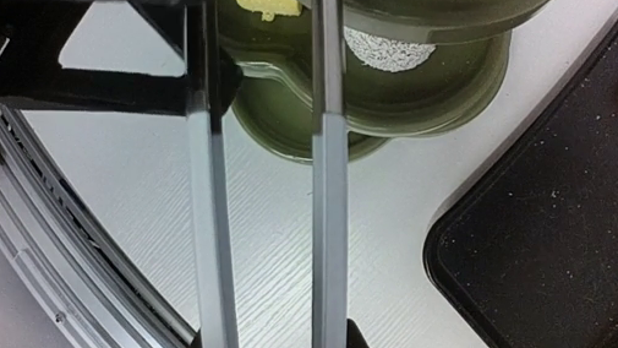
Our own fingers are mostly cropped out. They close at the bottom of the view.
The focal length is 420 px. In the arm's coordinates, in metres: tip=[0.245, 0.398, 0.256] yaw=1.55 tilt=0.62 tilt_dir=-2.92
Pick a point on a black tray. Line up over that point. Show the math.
Black tray: at (554, 255)
Spot straight below the gripper: (332, 231)
Gap right in the picture ≈ 0.201 m
Gap up in the picture ≈ -0.034 m
Picture right, in the arm's axes = (cos(yaw), sin(yaw)) = (cos(1.55), sin(1.55)) = (0.021, 1.000)
Picture up, in the arm's axes = (-sin(yaw), cos(yaw)) = (-1.000, 0.021)
Move = gap right * picture right + gap up * picture up = 0.201 * (0.021, 1.000) + (-0.034) * (-1.000, 0.021) = (0.038, 0.200) m
Goal = tip + move = (0.245, 0.398) + (0.038, 0.200) = (0.283, 0.598) m
Length of the move = sqrt(0.038^2 + 0.200^2) = 0.204 m
Lined up already (within 0.02 m)? 0.204 >= 0.02, so no
